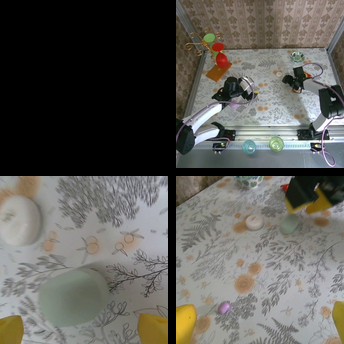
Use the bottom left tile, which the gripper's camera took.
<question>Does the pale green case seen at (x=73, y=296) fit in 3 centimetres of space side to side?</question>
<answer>No</answer>
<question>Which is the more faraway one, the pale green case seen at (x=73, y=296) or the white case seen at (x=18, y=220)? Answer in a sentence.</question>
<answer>Between the pale green case seen at (x=73, y=296) and the white case seen at (x=18, y=220), the more distant from the lens is the white case.</answer>
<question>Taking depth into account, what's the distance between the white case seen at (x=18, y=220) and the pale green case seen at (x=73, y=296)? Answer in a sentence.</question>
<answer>The vector from the white case seen at (x=18, y=220) to the pale green case seen at (x=73, y=296) has a length of 8.7 centimetres.</answer>
